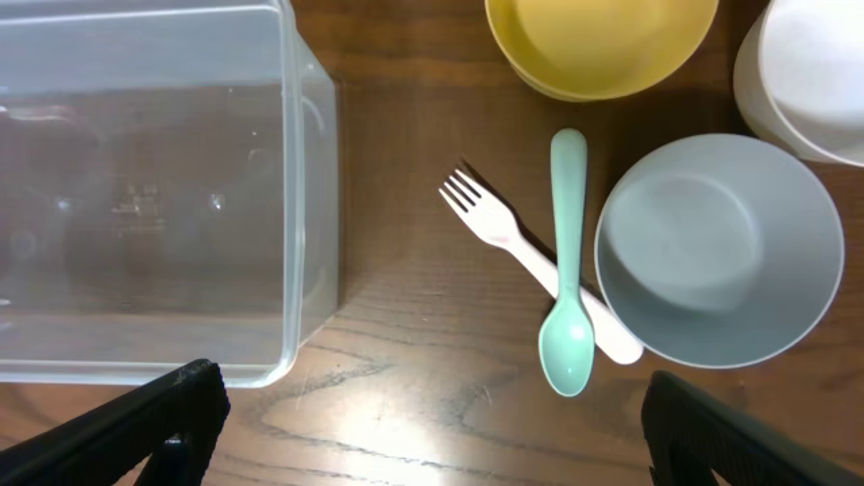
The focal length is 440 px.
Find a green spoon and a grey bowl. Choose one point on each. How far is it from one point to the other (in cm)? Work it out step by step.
Green spoon: pixel (564, 331), depth ≈ 26.9 cm
Grey bowl: pixel (718, 245), depth ≈ 26.4 cm
Offset across the image ≈ 10.7 cm
Depth offset = 26.9 - 26.4 = 0.5 cm
Total distance = √(offset across the image² + depth offset²) = √(10.7² + 0.5²) = 10.7 cm
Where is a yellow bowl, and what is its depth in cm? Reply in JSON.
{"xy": [591, 49], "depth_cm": 27.1}
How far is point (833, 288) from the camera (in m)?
0.215
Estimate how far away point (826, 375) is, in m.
0.259
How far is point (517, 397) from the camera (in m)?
0.282
